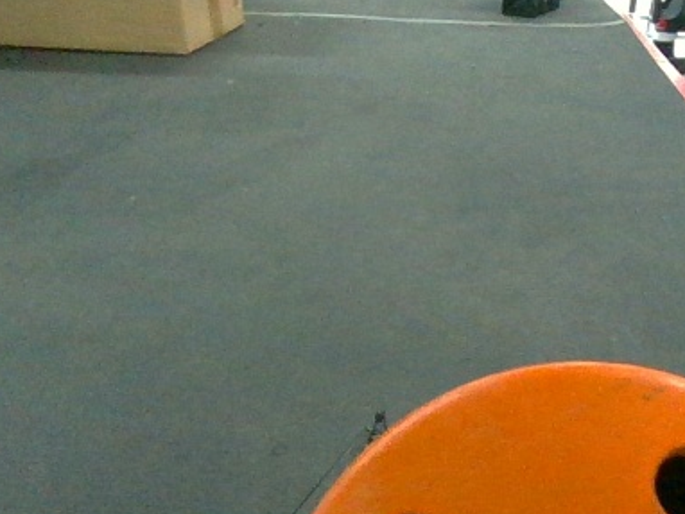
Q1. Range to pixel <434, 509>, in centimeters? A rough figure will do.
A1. around 8 centimeters

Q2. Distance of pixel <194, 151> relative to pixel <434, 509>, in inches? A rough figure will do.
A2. around 31 inches

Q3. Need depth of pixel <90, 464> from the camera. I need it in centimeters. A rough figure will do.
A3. around 41 centimeters

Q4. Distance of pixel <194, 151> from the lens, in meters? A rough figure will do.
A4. around 0.84 meters

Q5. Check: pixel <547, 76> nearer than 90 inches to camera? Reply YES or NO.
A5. YES

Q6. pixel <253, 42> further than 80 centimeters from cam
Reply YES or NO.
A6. YES

